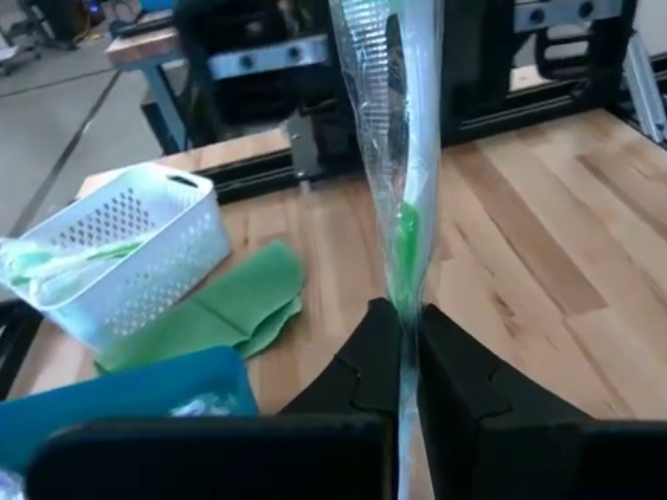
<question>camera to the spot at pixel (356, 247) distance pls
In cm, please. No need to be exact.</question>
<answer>48 centimetres</answer>
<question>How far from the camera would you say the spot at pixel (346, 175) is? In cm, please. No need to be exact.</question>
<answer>59 centimetres</answer>
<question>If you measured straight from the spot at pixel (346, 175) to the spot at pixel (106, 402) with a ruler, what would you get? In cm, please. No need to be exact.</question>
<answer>38 centimetres</answer>
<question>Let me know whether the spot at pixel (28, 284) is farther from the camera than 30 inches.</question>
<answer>no</answer>
